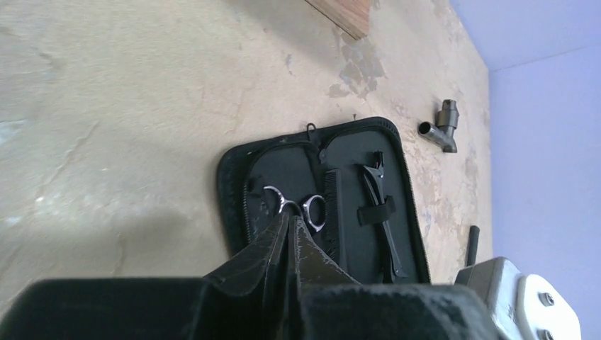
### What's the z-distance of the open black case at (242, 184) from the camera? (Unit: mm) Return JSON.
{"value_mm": 191}

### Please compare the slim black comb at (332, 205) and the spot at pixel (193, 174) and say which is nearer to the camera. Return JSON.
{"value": "spot at pixel (193, 174)"}

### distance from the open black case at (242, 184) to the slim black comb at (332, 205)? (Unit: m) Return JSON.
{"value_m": 0.09}

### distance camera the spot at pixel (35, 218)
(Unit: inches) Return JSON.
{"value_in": 5}

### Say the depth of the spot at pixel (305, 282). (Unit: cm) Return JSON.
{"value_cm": 7}

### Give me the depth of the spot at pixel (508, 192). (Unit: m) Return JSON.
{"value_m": 0.67}

